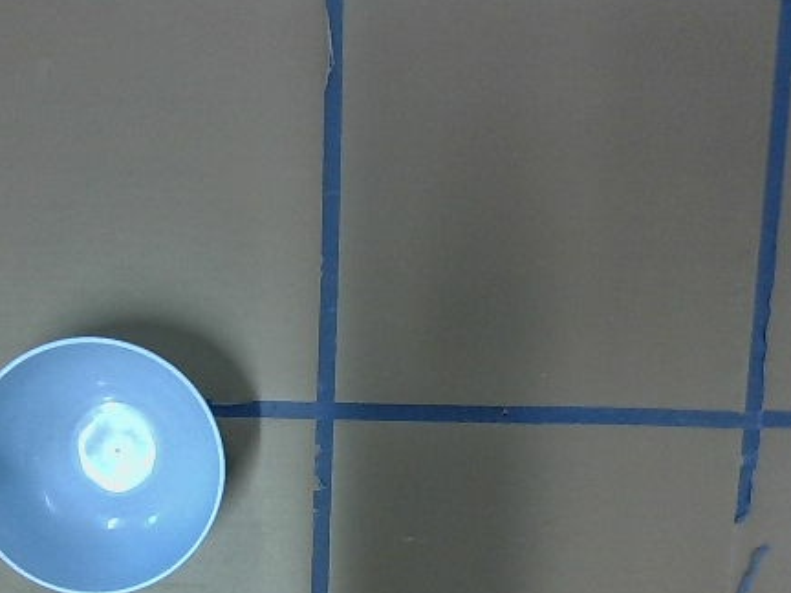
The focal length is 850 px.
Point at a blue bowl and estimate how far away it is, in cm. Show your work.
Pixel: (92, 463)
Endpoints: (33, 349), (149, 582)
Size in the image = sqrt((149 - 33)^2 + (582 - 349)^2) = 260 px
True size ≈ 13.5 cm
Distance from the camera = focal length * true size / size in the image = 850 * 13.5 / 260 = 44.1 cm
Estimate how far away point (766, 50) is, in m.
0.453
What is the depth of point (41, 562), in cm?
45.1
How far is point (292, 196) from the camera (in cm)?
46.9
